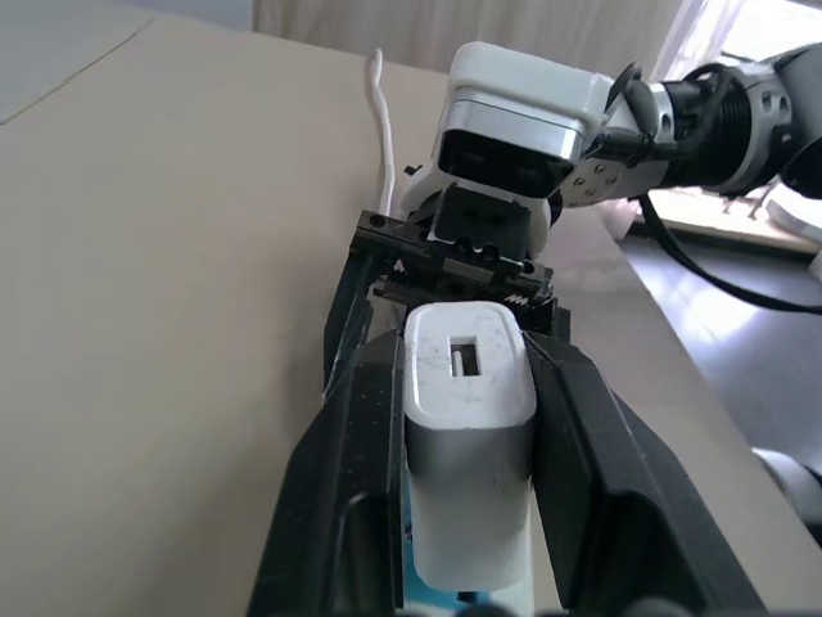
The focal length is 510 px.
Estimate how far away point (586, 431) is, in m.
0.067
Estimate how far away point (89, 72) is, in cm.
39.9
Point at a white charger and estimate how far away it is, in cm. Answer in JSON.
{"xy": [470, 449], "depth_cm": 8.0}
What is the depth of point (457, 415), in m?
0.080
